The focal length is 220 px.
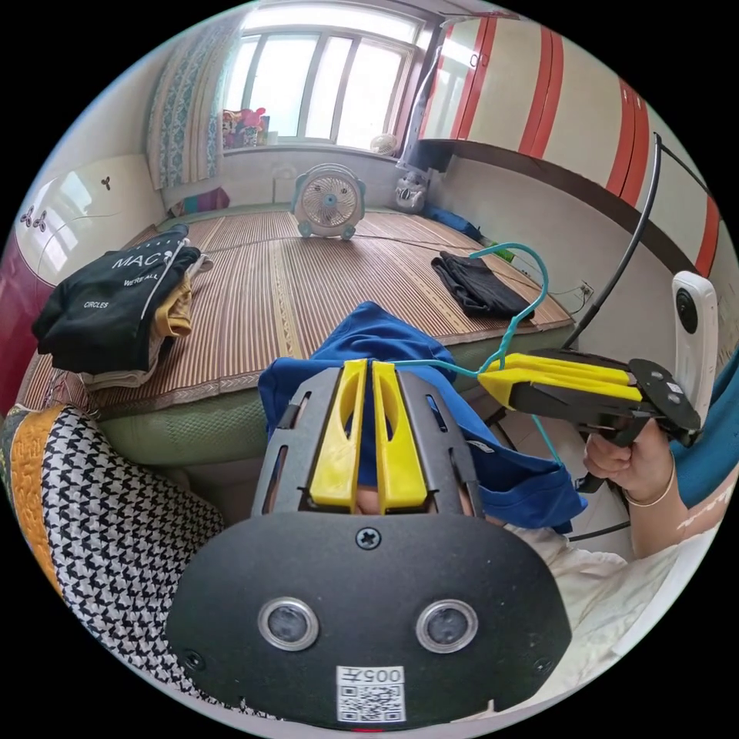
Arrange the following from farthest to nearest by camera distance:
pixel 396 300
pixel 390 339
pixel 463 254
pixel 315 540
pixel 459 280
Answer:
pixel 463 254
pixel 459 280
pixel 396 300
pixel 390 339
pixel 315 540

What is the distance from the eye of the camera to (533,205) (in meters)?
1.025

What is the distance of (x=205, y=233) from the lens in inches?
33.27

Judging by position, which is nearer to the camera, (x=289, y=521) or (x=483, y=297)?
(x=289, y=521)

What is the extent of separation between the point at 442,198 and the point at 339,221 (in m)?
1.554

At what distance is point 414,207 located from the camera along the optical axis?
159.6cm

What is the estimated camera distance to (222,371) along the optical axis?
366 mm

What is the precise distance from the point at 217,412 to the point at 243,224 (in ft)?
4.029

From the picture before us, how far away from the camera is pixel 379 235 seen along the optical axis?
3.347 ft

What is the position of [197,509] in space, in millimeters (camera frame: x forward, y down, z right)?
(418, 387, -498)

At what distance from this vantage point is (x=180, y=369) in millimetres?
347

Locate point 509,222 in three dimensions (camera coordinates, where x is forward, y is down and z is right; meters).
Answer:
(1.249, -1.183, 1.082)

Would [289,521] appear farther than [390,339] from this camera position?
No

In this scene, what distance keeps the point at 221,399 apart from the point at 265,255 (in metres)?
0.603

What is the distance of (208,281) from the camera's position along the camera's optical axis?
21.32 inches

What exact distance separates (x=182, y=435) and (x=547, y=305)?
4.977 feet

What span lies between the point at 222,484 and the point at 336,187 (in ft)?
4.175

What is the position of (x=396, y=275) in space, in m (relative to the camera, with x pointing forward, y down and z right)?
(0.723, -0.344, 0.084)

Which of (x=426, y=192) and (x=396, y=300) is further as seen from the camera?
(x=426, y=192)

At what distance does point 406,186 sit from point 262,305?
1.920m

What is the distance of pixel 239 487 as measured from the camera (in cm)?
63.6

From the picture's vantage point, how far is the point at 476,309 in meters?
0.622

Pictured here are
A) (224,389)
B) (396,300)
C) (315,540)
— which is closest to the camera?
(315,540)
